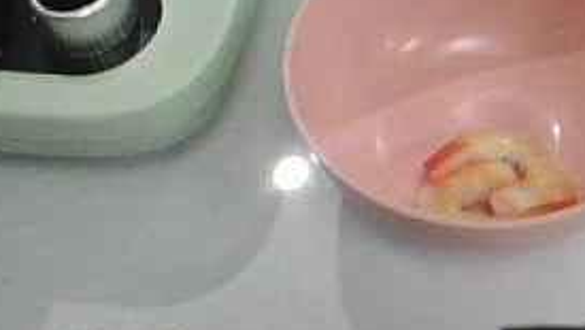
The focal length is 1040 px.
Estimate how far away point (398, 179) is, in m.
0.373
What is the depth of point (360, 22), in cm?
37.8
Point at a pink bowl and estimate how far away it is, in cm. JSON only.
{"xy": [464, 20], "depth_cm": 39.2}
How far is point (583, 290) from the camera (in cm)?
35.0
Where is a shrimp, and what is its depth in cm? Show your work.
Location: (483, 173)
Edges: (422, 174), (566, 174)
Size in the image = 566 - 422 = 144 px
Real size: about 4.9 cm
Distance from the camera = focal length * real size / size in the image = 1040 * 4.9 / 144 = 35.4 cm
